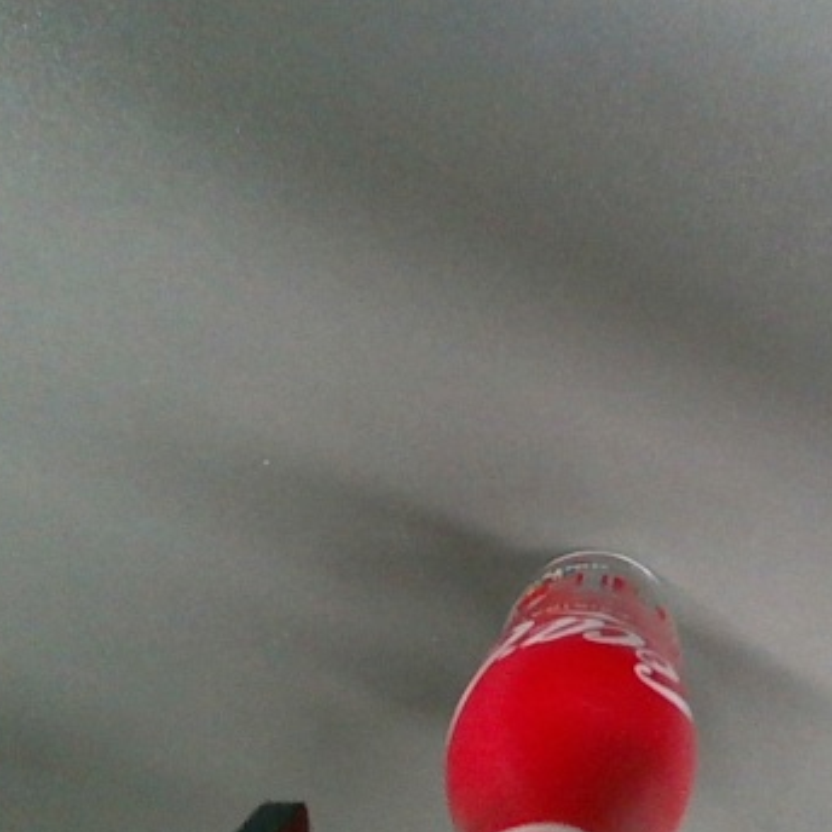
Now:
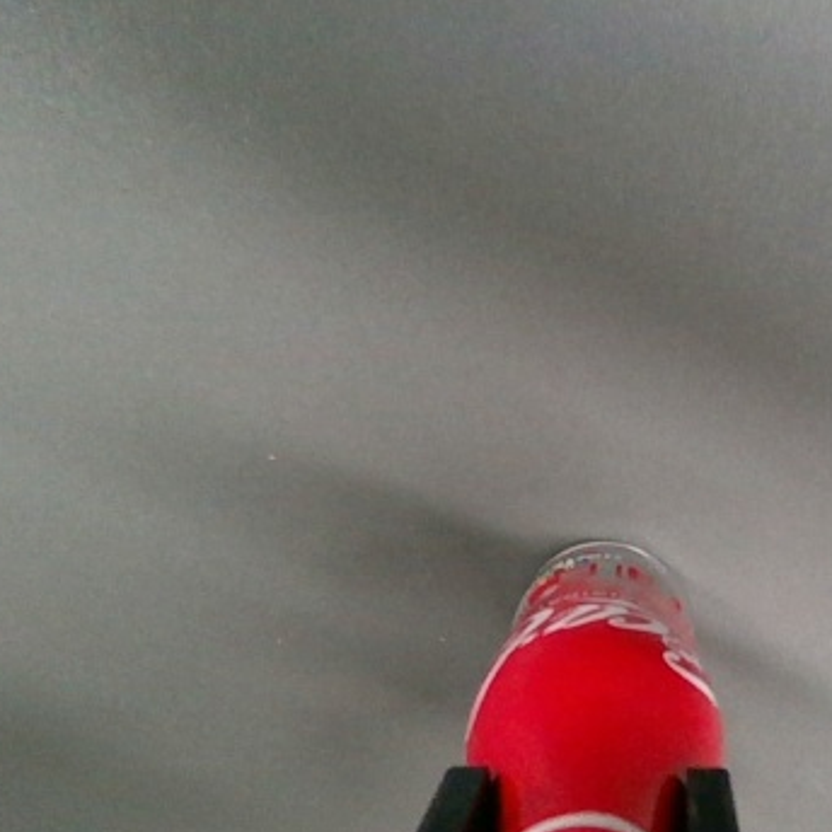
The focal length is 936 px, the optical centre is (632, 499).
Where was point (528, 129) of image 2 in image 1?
[513, 136]
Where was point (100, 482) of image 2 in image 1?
[97, 488]
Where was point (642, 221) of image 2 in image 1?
[626, 225]
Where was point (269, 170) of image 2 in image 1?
[259, 180]
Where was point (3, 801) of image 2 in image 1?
[6, 803]
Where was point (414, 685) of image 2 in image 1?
[408, 684]
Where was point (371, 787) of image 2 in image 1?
[367, 784]
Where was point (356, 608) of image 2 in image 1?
[350, 608]
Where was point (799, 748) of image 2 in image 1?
[787, 741]
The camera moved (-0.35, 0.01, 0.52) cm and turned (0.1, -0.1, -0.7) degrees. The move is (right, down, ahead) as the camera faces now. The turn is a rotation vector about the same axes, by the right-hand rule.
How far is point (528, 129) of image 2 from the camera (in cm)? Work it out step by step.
Match in image 1: (513, 136)
Lens distortion: small
Without the rotation = (513, 136) rotated by (-0.1, 0.1, 0.7) degrees = (519, 137)
Shift in x = 519 - 528 = -9 px, too small to triangulate
Estimated depth: about 27.3 cm
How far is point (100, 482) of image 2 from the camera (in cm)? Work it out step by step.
Match in image 1: (97, 488)
Lens distortion: small
Without the rotation = (97, 488) rotated by (-0.1, 0.1, 0.7) degrees = (99, 483)
Shift in x = 99 - 100 = -1 px, too small to triangulate
Estimated depth: about 28.2 cm
